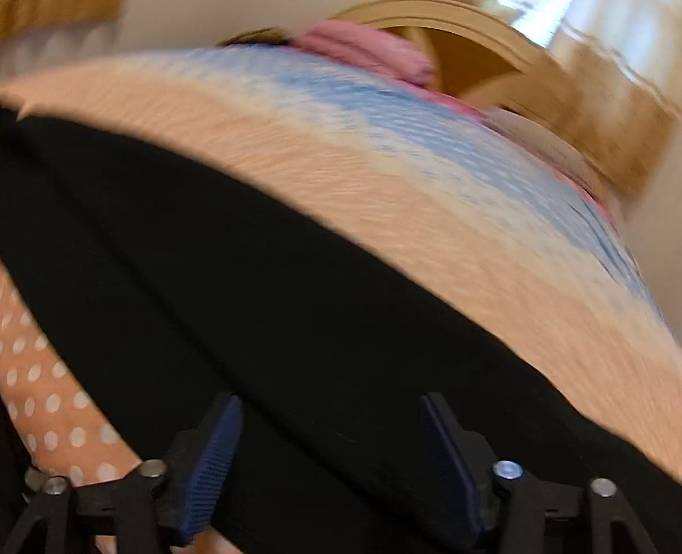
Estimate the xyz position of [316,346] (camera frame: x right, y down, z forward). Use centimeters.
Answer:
(-1.2, 3.4, 17.1)

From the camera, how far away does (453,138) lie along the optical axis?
2.602ft

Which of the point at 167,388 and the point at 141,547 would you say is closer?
the point at 141,547

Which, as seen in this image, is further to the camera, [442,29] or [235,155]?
[442,29]

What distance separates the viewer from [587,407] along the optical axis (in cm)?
20.3

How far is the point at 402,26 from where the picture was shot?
1.517 m

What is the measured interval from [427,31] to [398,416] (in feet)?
6.333

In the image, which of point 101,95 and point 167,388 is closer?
point 167,388

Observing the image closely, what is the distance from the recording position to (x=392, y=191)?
401 millimetres

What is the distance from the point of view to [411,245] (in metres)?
0.313

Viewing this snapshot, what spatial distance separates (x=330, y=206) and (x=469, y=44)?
169.3 centimetres

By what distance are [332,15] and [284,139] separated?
5.974 feet

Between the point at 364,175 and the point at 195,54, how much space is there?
829 mm

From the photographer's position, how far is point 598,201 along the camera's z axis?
1218 mm

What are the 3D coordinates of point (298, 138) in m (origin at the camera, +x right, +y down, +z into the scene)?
(-0.056, -0.191, 0.458)

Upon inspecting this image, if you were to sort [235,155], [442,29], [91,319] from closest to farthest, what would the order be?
1. [91,319]
2. [235,155]
3. [442,29]

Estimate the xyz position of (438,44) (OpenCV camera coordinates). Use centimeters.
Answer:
(50.8, -120.4, 148.5)

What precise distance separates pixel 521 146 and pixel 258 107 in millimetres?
1161

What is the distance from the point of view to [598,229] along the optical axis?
2.500ft

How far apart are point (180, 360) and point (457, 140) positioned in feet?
2.726

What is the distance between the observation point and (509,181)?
68.4cm

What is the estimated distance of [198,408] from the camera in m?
0.149

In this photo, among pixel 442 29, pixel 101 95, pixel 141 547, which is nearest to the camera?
pixel 141 547
